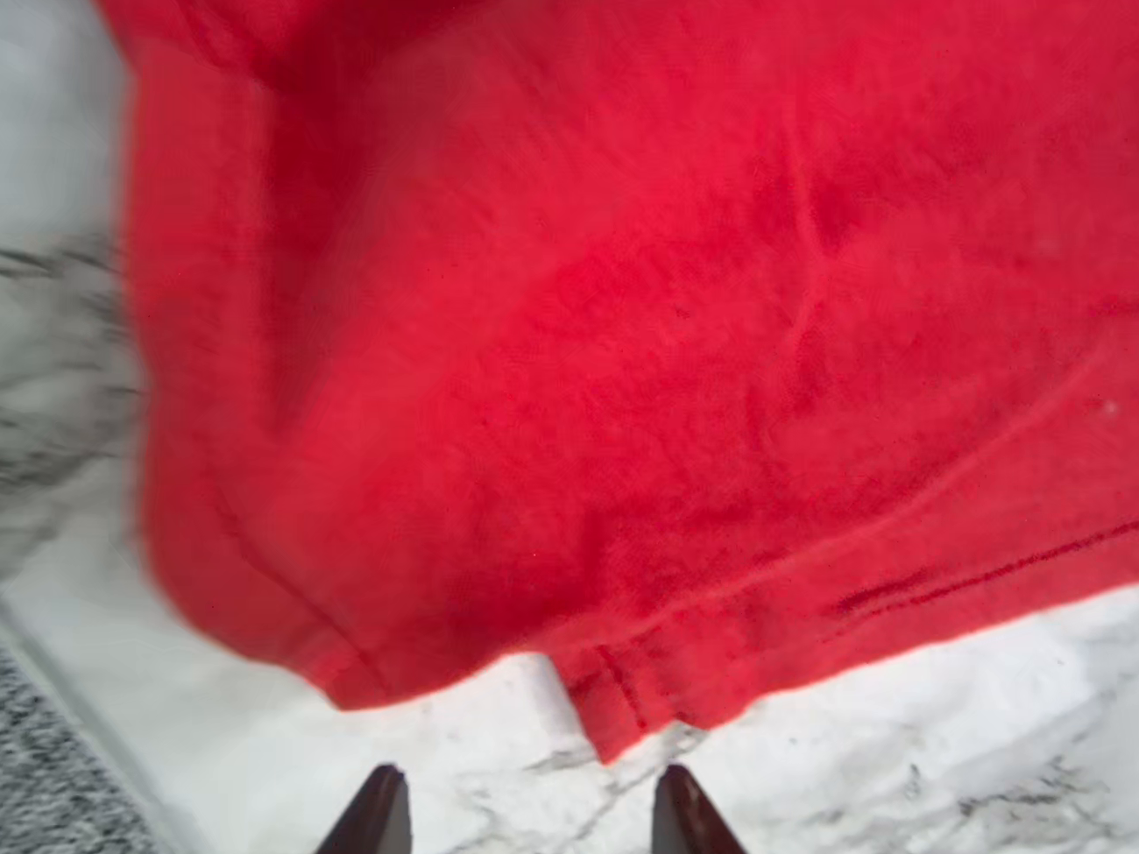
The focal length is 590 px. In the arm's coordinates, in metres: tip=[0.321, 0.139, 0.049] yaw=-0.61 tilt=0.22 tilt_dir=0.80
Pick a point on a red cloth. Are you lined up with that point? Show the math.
Red cloth: pixel (737, 302)
Going straight down, the gripper lands at: (513, 667)
Offset right in the image: about 0.039 m
Offset up in the image: about 0.071 m
Image right, in the arm's axes = (cos(yaw), sin(yaw)) = (cos(-0.61), sin(-0.61)) = (0.820, -0.573)
Image up, in the arm's axes = (-sin(yaw), cos(yaw)) = (0.573, 0.820)
Move = offset right * image right + offset up * image up = 0.039 * (0.820, -0.573) + 0.071 * (0.573, 0.820) = (0.073, 0.036) m
Target = tip + move = (0.321, 0.139) + (0.073, 0.036) = (0.394, 0.175) m
Length of the move = sqrt(0.073^2 + 0.036^2) = 0.081 m
Lined up (within 0.02 m)? 0.081 >= 0.02, so no
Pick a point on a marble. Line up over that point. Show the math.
Marble: pixel (1057, 794)
Going straight down, the gripper lands at: (513, 667)
Offset right in the image: about 0.144 m
Offset up in the image: about -0.047 m
Image right, in the arm's axes = (cos(yaw), sin(yaw)) = (cos(-0.61), sin(-0.61)) = (0.820, -0.573)
Image up, in the arm's axes = (-sin(yaw), cos(yaw)) = (0.573, 0.820)
Move = offset right * image right + offset up * image up = 0.144 * (0.820, -0.573) + (-0.047) * (0.573, 0.820) = (0.091, -0.121) m
Target = tip + move = (0.321, 0.139) + (0.091, -0.121) = (0.412, 0.018) m
Length of the move = sqrt(0.091^2 + (-0.121)^2) = 0.151 m
Already lined up (within 0.02 m)? 0.151 >= 0.02, so no
